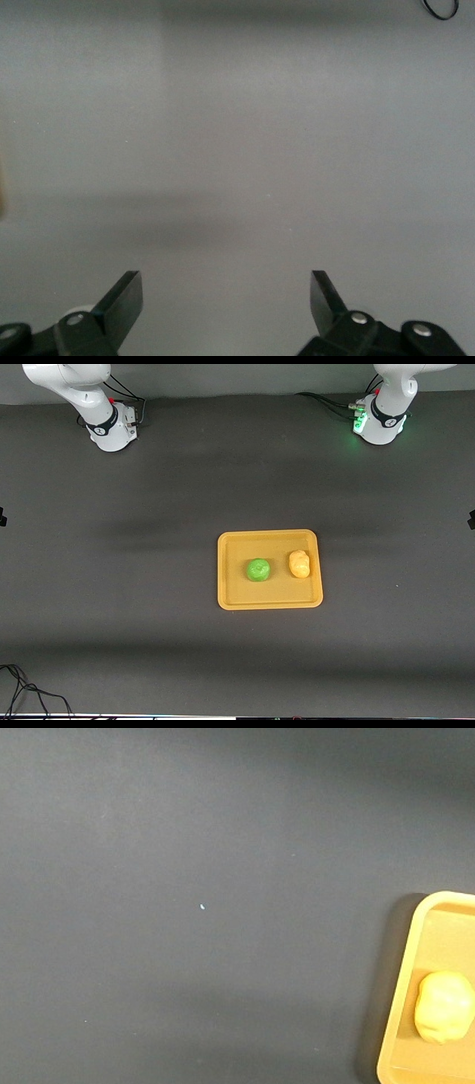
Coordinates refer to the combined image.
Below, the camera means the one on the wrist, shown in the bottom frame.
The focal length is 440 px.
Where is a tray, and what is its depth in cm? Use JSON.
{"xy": [401, 1015], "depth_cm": 56.9}
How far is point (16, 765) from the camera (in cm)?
52.9
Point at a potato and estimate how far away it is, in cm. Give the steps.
Location: (445, 1007)
Edge pixels: (441, 1044), (451, 971)
Apparent size = √((451 − 441)² + (1044 − 971)²) = 74 px
Real size ≈ 9.0 cm
Depth = focal length × real size / apparent size = 440 × 9.0 / 74 = 53.5 cm
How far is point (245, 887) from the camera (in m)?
0.551
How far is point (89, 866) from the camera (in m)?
0.548
